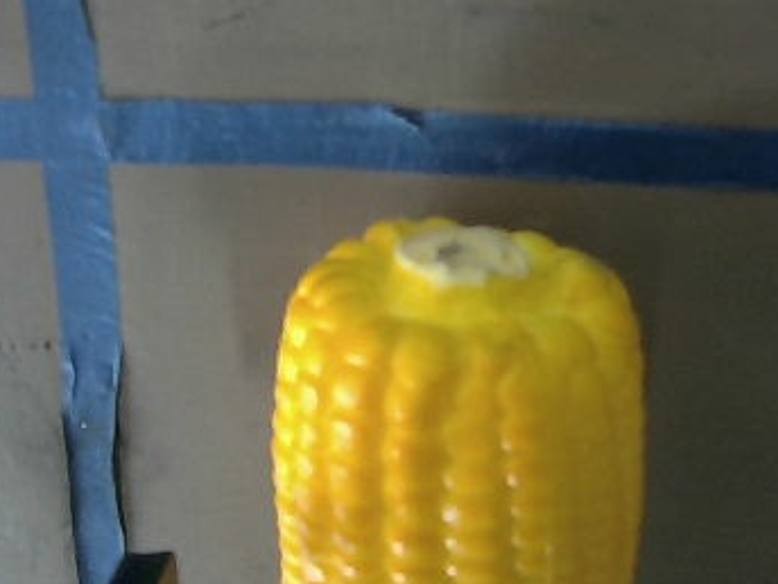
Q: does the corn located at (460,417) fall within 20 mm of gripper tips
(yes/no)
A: No
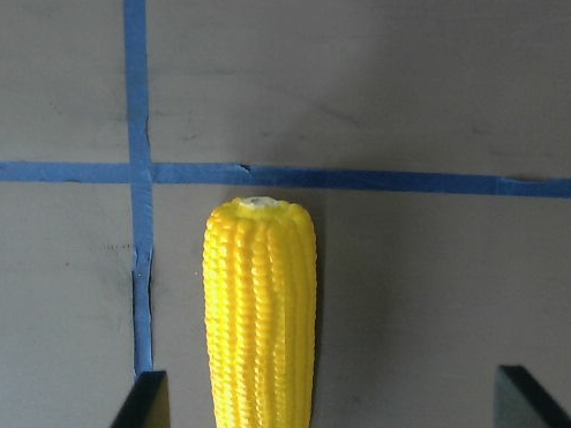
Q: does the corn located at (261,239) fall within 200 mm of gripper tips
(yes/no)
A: Yes
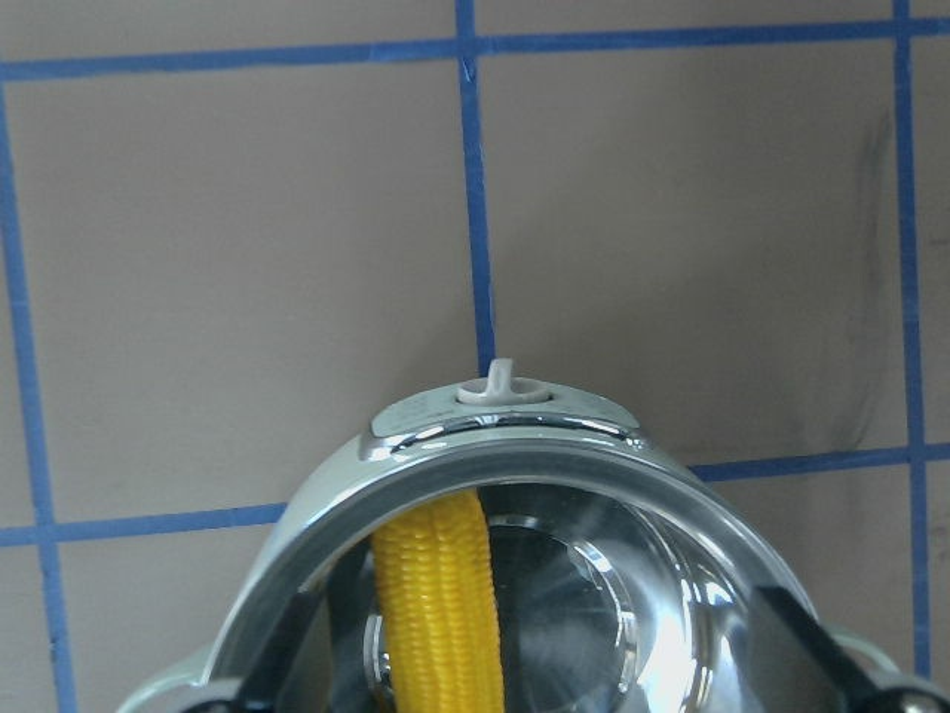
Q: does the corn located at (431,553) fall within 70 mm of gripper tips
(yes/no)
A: No
